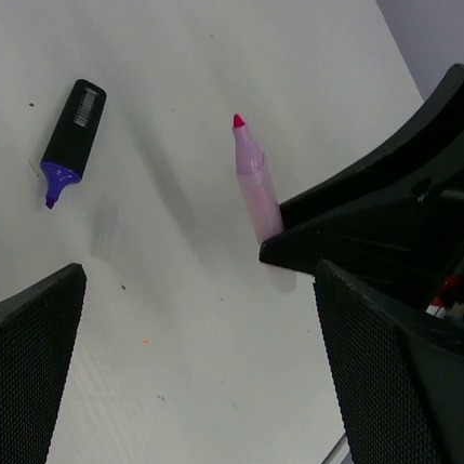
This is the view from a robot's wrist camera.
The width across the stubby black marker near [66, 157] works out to 25 millimetres.
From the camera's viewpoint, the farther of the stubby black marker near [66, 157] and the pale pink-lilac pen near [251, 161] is the stubby black marker.
